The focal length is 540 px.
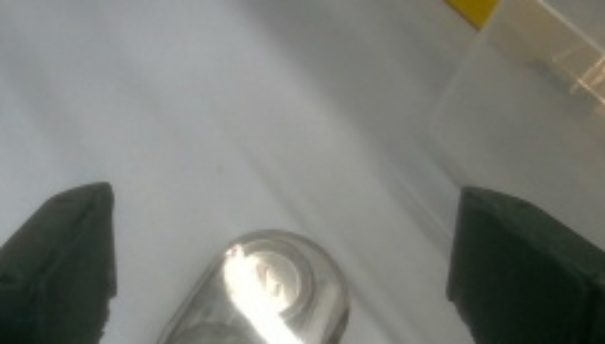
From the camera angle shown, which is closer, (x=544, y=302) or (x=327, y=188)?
(x=544, y=302)

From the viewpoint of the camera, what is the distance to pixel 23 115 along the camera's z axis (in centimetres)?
18.0

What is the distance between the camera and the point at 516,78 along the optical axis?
0.547 feet

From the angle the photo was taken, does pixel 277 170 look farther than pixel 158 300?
Yes

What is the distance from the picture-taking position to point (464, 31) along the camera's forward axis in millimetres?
251

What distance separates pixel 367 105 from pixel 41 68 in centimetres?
12.5

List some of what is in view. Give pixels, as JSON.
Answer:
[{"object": "small clear twin-well case", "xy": [250, 342]}]

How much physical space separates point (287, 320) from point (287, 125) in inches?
3.20

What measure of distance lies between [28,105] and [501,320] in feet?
0.546

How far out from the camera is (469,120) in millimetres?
193

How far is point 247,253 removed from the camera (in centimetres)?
15.6

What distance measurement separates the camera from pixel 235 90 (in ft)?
0.678

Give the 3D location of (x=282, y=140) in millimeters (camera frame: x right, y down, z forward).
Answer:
(-8, -11, 199)

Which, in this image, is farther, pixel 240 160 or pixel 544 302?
pixel 240 160

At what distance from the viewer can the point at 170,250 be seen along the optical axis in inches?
6.55

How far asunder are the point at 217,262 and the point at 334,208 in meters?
0.051

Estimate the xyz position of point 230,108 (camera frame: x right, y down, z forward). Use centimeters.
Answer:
(-2.8, -2.4, 20.2)

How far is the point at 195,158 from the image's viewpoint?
18.7cm
